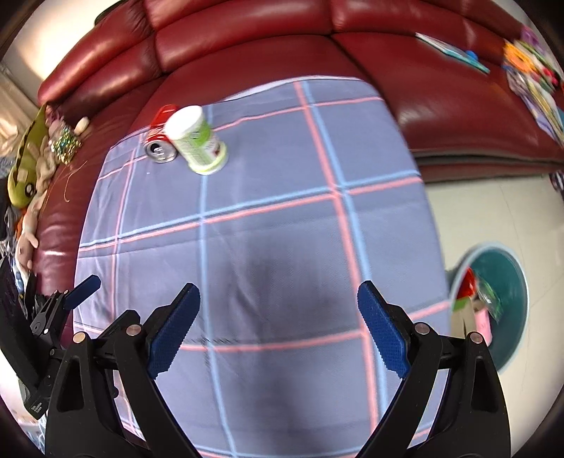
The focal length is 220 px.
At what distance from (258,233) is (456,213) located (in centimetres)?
83.9

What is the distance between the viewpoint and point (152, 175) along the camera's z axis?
0.306 meters

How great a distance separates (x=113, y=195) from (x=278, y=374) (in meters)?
0.397

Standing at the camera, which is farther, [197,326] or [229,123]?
[229,123]

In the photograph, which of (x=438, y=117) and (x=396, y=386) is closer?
(x=396, y=386)

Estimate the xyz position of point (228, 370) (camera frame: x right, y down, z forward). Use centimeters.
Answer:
(-5.4, 15.2, 18.9)

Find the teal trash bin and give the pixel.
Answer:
[508,299]

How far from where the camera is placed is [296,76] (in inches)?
16.76

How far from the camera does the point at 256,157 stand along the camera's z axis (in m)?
0.275

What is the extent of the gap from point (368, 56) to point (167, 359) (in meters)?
0.736

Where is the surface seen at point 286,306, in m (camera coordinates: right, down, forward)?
(0.008, 0.079, 0.204)

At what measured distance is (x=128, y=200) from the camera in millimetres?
300

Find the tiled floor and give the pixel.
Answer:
[486, 211]

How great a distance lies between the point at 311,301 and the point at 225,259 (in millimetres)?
102

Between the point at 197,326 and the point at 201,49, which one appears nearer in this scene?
the point at 197,326

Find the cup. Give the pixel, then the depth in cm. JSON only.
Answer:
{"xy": [196, 141], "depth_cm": 22.3}

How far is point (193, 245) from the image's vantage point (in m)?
0.247

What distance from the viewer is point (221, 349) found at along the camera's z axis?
0.652ft

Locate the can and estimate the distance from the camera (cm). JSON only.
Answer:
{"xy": [161, 139], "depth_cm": 26.7}

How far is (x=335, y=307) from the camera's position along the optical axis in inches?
7.69

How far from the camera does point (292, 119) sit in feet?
0.950
